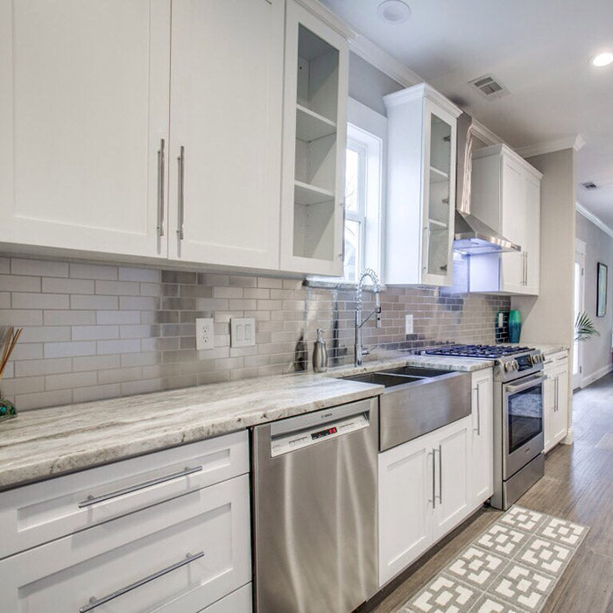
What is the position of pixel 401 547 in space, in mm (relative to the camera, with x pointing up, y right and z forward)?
(-1085, 427, 1920)

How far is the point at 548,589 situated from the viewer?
1.92m

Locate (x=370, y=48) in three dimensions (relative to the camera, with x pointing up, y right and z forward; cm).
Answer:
(159, 40, 264)

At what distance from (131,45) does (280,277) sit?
1131 millimetres

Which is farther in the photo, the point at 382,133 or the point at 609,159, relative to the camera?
the point at 609,159

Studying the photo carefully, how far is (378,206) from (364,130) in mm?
471

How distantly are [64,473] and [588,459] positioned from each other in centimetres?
409

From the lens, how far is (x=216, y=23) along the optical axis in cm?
151

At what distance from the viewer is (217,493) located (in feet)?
4.04

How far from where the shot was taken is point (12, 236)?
108 cm

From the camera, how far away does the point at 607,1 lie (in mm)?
2230

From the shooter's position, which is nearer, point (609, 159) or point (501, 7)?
point (501, 7)

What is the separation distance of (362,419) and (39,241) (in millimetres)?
1259

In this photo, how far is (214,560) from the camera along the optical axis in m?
1.23

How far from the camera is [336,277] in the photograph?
2.11 meters

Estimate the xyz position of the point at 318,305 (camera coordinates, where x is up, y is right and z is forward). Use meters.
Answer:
(0.01, 0.07, 2.40)

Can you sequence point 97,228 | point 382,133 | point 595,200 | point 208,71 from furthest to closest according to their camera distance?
point 595,200
point 382,133
point 208,71
point 97,228

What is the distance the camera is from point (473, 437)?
8.18 feet

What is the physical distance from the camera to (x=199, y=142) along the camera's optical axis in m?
1.46

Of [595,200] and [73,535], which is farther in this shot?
[595,200]

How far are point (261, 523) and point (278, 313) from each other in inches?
41.7

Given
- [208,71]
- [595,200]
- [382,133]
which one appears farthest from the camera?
[595,200]

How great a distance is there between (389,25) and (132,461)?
258cm
